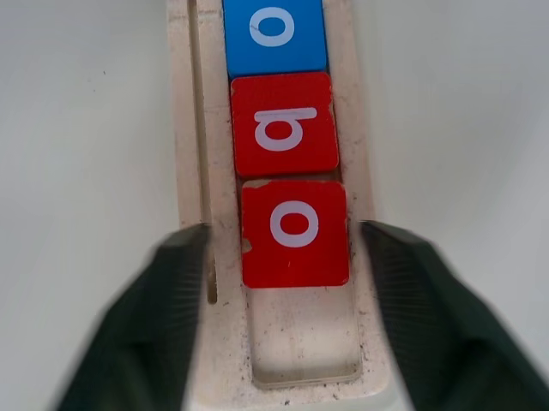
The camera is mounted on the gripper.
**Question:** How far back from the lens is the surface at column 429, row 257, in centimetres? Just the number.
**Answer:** 7.3

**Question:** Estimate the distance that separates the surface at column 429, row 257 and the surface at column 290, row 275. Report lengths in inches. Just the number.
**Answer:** 1.7

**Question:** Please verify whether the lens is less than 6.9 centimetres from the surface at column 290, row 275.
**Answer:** Nope.

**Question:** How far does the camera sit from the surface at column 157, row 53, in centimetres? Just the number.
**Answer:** 11.8

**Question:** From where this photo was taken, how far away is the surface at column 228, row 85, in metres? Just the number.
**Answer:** 0.111

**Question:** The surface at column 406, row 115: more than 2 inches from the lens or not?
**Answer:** Yep.

